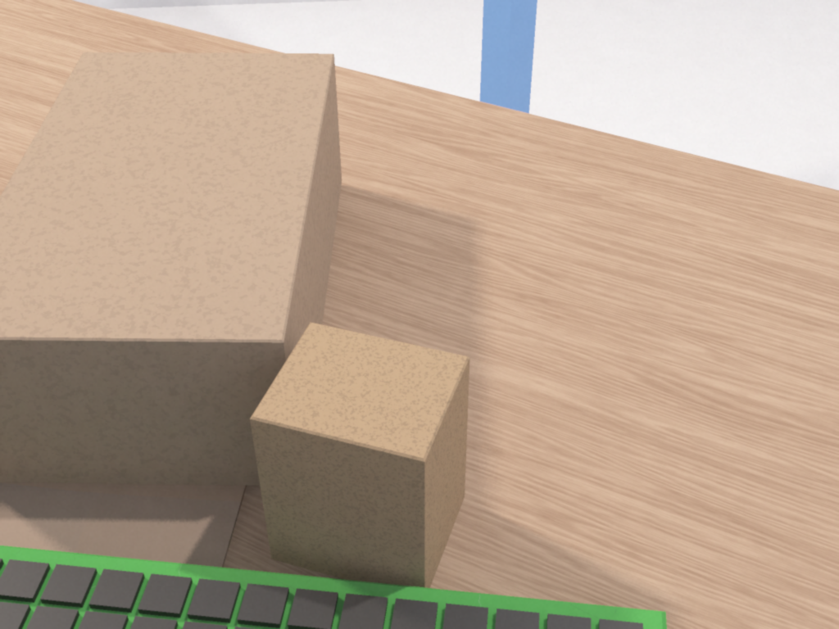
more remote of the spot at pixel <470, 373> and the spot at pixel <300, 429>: The spot at pixel <470, 373>
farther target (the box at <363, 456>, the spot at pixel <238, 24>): The spot at pixel <238, 24>
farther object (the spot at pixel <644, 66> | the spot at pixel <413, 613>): The spot at pixel <644, 66>
